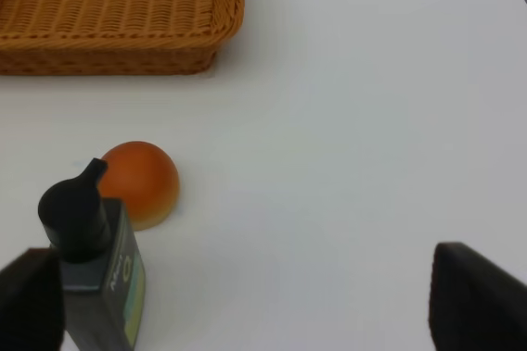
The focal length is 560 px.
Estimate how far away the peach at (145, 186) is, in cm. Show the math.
Physical size: about 6.6 cm
Endpoints: (110, 150), (171, 212)
Size in the image = sqrt((171 - 110)^2 + (212 - 150)^2) = 87 px
Distance from the camera = focal length * physical size / size in the image = 560 * 6.6 / 87 = 42.5 cm
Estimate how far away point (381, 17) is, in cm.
60.8
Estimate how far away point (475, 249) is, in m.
0.42
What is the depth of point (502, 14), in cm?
60.8
